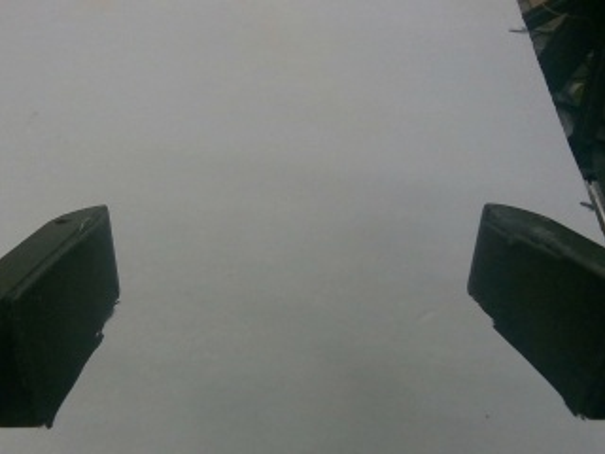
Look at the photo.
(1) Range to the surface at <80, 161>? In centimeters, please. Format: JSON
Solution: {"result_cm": 16.6}
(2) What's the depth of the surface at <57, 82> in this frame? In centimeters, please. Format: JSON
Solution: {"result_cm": 18.9}
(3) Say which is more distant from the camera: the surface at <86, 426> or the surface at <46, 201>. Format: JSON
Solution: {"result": "surface at <46, 201>"}
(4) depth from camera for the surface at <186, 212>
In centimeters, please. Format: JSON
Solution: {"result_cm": 15.8}
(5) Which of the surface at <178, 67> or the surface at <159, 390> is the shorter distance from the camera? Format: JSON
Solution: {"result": "surface at <159, 390>"}
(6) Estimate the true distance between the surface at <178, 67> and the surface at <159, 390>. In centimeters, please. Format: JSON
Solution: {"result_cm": 15.6}
